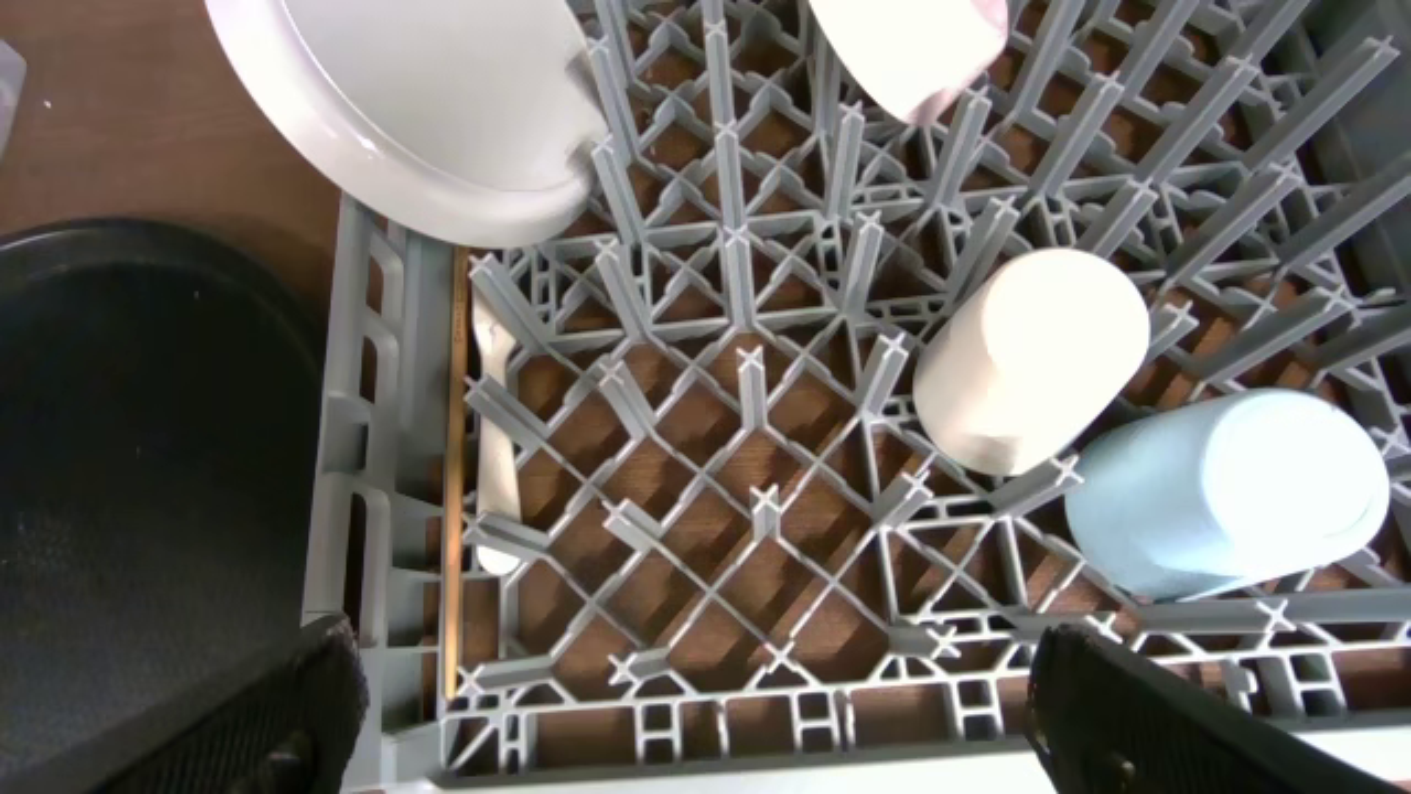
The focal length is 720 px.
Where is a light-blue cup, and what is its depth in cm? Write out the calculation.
Position in the image: (1231, 495)
Opposite edges: (1203, 404), (1251, 583)
Size in the image = √((1251 - 1203)² + (583 - 404)²) = 185 px
Real size ≈ 6.1 cm
Depth = focal length × real size / size in the image = 720 × 6.1 / 185 = 23.7 cm
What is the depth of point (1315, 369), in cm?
33.4
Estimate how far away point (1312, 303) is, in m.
0.26
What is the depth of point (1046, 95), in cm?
40.0
